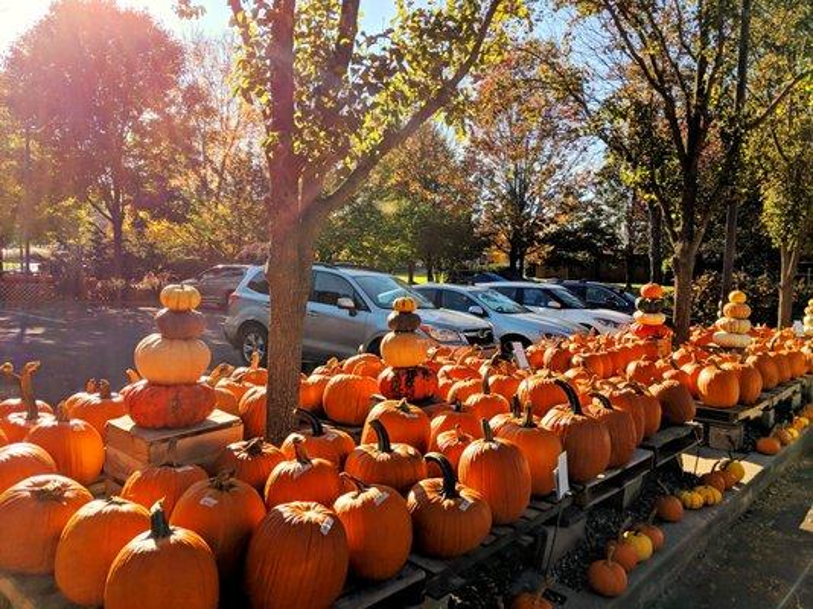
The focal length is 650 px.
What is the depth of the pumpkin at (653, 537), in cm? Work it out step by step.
Opposite edges: (639, 524), (662, 548)
True size ≈ 21.3 cm
Size in the image = √((662 - 639)² + (548 - 524)²) = 33 px
Depth = focal length × true size / size in the image = 650 × 21.3 / 33 = 419.5 cm
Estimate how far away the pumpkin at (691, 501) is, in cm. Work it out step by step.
Opposite edges: (679, 498), (704, 498)
True size ≈ 18.5 cm
Size in the image = 704 - 679 = 25 px
Depth = focal length × true size / size in the image = 650 × 18.5 / 25 = 481.0 cm
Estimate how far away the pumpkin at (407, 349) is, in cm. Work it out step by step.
Opposite edges: (379, 348), (428, 348)
True size ≈ 35.4 cm
Size in the image = 428 - 379 = 49 px
Depth = focal length × true size / size in the image = 650 × 35.4 / 49 = 469.6 cm
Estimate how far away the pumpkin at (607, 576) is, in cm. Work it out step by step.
Opposite edges: (607, 555), (607, 597)
True size ≈ 23.0 cm
Size in the image = 597 - 555 = 42 px
Depth = focal length × true size / size in the image = 650 × 23.0 / 42 = 356.0 cm
